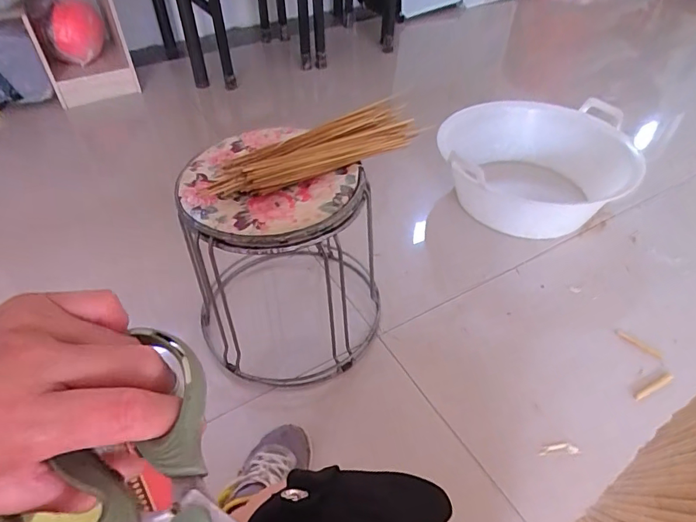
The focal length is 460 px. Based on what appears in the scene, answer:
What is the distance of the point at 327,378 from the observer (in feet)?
2.797

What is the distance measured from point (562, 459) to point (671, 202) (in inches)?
35.62

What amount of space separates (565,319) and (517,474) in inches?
13.83

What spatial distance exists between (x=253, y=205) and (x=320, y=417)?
0.394m

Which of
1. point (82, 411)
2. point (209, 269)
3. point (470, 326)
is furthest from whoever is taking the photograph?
point (470, 326)

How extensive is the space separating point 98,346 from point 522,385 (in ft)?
2.540

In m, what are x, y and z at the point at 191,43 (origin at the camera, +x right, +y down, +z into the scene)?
(-0.566, -0.789, 1.674)

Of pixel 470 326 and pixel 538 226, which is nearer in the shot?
pixel 470 326

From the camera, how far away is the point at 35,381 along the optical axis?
0.578 feet

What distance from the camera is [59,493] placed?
0.196 meters

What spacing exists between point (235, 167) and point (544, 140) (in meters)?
0.976

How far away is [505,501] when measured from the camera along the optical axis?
70.2 centimetres

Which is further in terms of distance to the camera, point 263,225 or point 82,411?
point 263,225

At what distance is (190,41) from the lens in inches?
65.84

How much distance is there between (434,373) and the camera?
845 mm

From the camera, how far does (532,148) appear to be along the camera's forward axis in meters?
1.323

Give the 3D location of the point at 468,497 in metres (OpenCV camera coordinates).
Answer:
(0.185, 0.362, 0.709)

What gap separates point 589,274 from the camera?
41.15 inches

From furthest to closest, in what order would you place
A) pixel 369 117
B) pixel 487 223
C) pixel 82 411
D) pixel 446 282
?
1. pixel 487 223
2. pixel 446 282
3. pixel 369 117
4. pixel 82 411

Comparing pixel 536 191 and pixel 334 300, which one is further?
pixel 536 191

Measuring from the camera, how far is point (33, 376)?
17.7cm

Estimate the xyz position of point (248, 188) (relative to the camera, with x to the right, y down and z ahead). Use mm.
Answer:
(-145, -105, 671)

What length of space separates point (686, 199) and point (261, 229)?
1243 millimetres
